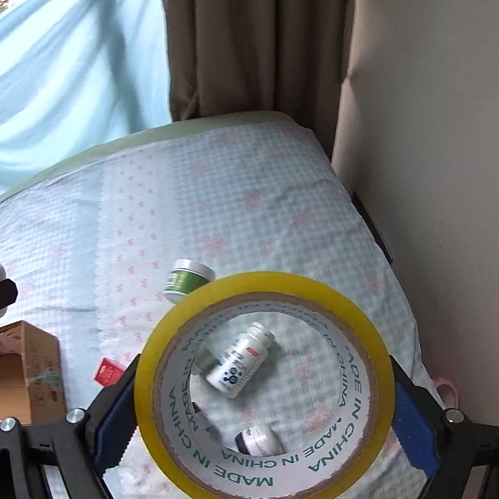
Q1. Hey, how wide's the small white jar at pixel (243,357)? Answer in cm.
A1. 4.9 centimetres

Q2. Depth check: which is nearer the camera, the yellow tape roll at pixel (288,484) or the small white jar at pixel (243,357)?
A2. the yellow tape roll

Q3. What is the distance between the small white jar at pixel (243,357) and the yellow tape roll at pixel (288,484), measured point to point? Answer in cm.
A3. 26.7 centimetres

